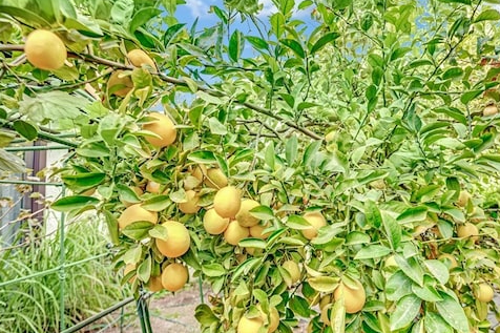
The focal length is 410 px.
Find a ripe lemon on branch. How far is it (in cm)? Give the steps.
Location: (45, 49)
Edges: (27, 36), (62, 64)
Size in pixels = √((62 - 27)² + (64 - 36)²) = 45 px
True size ≈ 6.9 cm
Distance from the camera = focal length × true size / size in pixels = 410 × 6.9 / 45 = 62.9 cm
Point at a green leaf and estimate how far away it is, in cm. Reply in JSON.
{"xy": [21, 15], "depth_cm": 60.4}
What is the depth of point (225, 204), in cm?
88.6
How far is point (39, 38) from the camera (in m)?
0.631
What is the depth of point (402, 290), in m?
0.679
